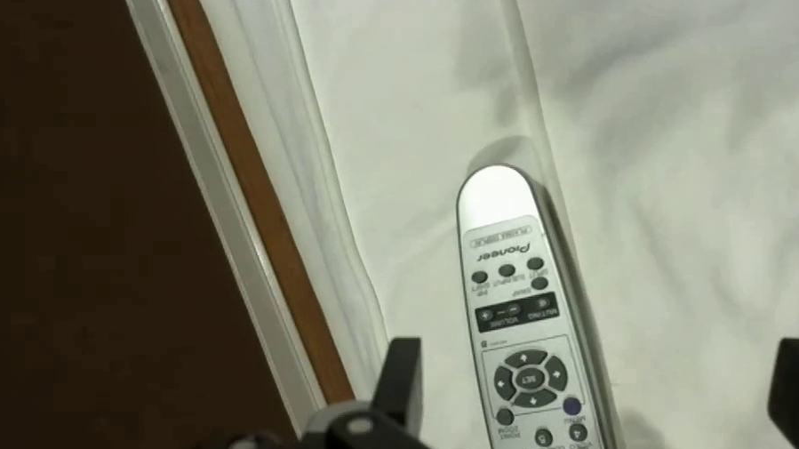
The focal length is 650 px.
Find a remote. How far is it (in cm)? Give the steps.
Location: (547, 409)
Edges: (473, 351), (582, 328)
Size in the image = sqrt((582 - 473)**2 + (351 - 328)**2) = 111 px
Physical size ~ 4.6 cm
Depth = focal length * physical size / size in the image = 650 * 4.6 / 111 = 26.9 cm
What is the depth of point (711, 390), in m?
0.28
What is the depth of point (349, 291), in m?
0.34
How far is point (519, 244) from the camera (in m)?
0.27
